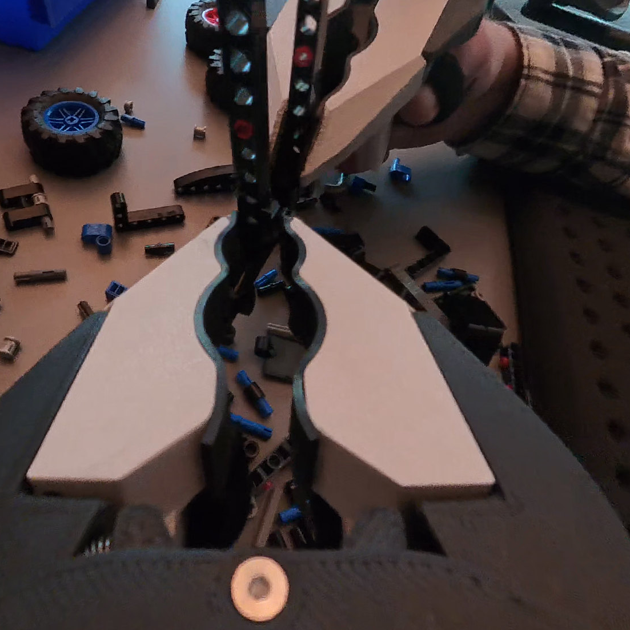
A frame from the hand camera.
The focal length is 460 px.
Judging by eye, the blue-hub wheel at [71, 131] is 24.1 centimetres from the camera.
Judging by eye, the dark perforated mat at [605, 374] is 25.0 centimetres from the camera.
Judging by eye, the spot at pixel [421, 389] is 8.1 centimetres from the camera.
Judging by eye, the spot at pixel [551, 330] is 26.2 centimetres from the camera.
Judging by eye, the spot at pixel [301, 379] is 8.1 centimetres from the camera.
Judging by eye, the spot at pixel [596, 382] is 24.8 centimetres from the camera.
Between the spot at pixel [278, 608] and the spot at pixel [191, 92], the greater distance from the camera belongs to the spot at pixel [191, 92].
